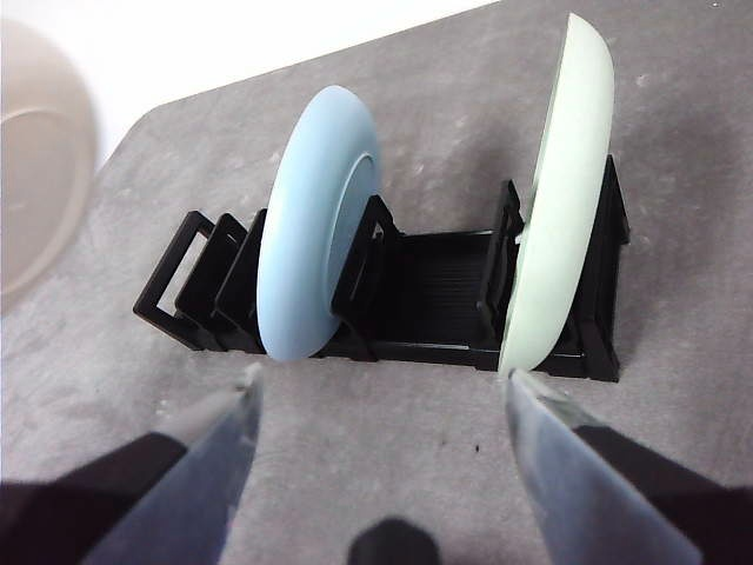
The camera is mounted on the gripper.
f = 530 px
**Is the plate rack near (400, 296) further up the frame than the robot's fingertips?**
yes

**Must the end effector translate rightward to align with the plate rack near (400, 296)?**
yes

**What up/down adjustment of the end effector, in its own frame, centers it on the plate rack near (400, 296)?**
10.0 cm down

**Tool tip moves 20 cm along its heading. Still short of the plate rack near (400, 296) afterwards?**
yes

